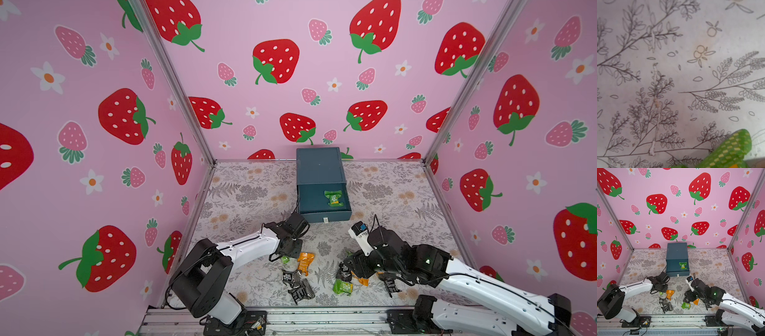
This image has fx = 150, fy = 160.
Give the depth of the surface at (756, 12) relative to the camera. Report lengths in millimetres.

89

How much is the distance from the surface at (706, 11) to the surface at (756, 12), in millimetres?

31

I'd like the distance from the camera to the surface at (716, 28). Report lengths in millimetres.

96

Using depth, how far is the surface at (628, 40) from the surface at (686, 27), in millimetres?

38

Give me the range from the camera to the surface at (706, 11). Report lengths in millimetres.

97

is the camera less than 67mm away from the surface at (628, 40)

No

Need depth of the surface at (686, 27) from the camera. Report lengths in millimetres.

100

